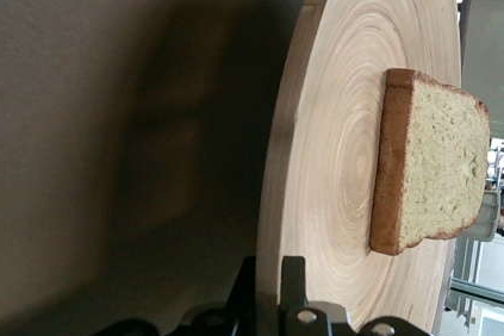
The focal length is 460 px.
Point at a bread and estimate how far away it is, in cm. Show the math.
Position in the image: (435, 124)
Opposite edges: (424, 238), (439, 83)
Size in the image = √((439 − 424)² + (238 − 83)²) = 156 px
Physical size ≈ 10.0 cm
Distance = focal length × physical size / size in the image = 460 × 10.0 / 156 = 29.5 cm
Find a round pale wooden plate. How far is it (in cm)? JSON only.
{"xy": [379, 13], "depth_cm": 24.3}
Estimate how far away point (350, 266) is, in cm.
24.9
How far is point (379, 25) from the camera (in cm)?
24.6
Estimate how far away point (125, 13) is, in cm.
13.1
